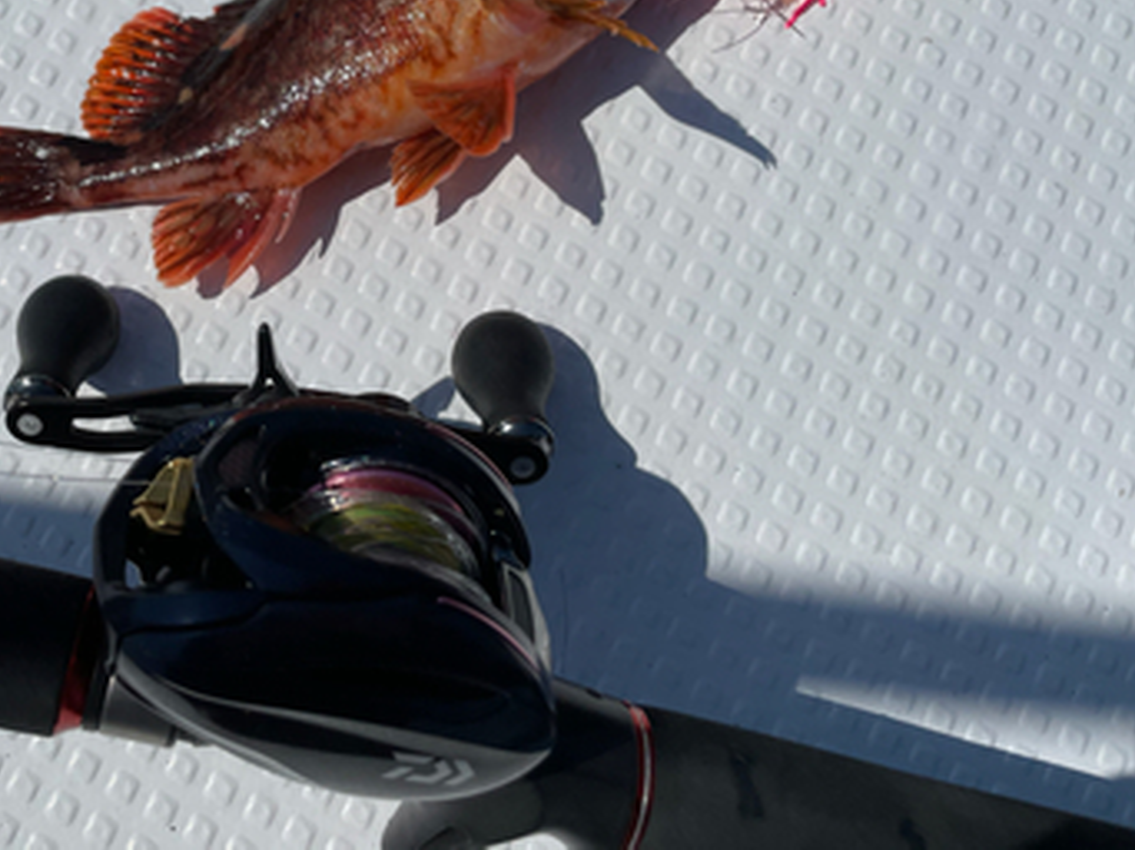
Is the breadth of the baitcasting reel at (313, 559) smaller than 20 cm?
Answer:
Yes
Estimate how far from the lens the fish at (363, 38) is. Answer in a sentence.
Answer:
In camera coordinates, the fish at (363, 38) has a depth of 46.4 cm.
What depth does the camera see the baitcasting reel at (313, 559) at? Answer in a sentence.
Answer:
Relative to the camera, the baitcasting reel at (313, 559) sits at a depth of 33.9 cm.
